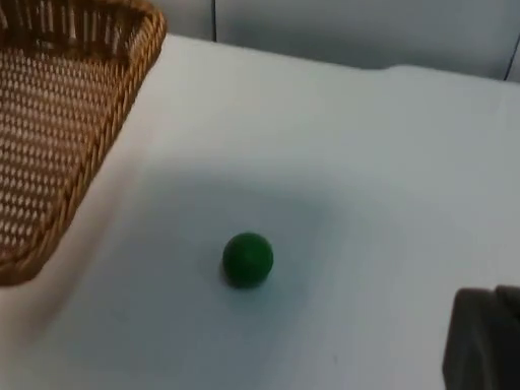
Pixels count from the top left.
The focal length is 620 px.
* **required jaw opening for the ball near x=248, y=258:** 4.4 centimetres
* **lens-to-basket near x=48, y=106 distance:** 59.5 centimetres
